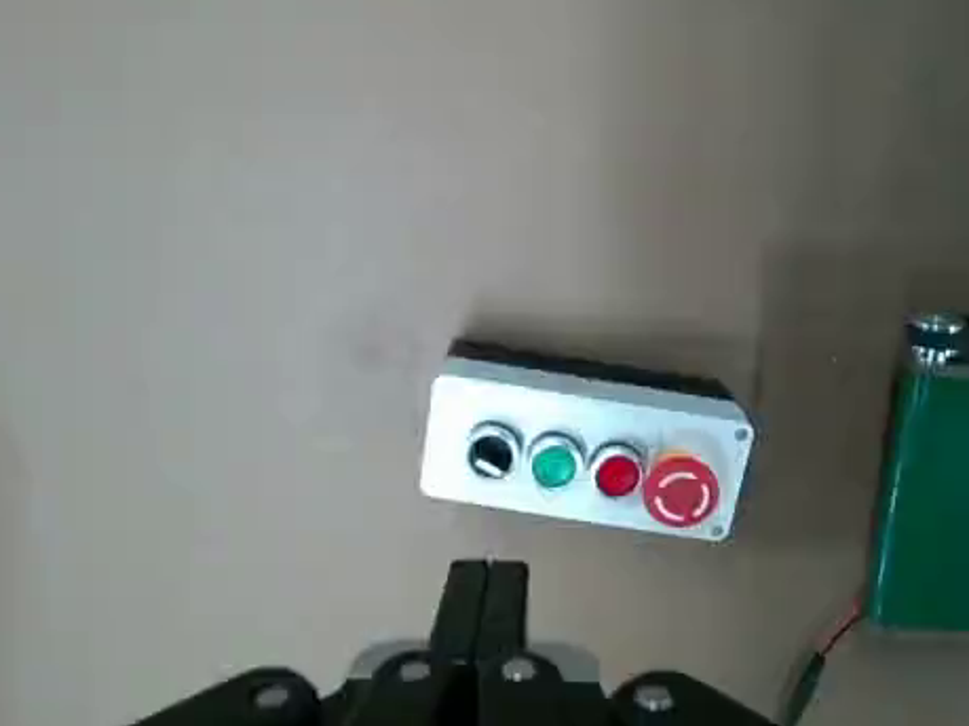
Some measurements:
Want the small red button at (680, 486) closer to the image centre? Push it from which side, left or right?
Answer: right
Relative to the small red button at (680, 486), is the camera's pointing error a rightward one?
Answer: no
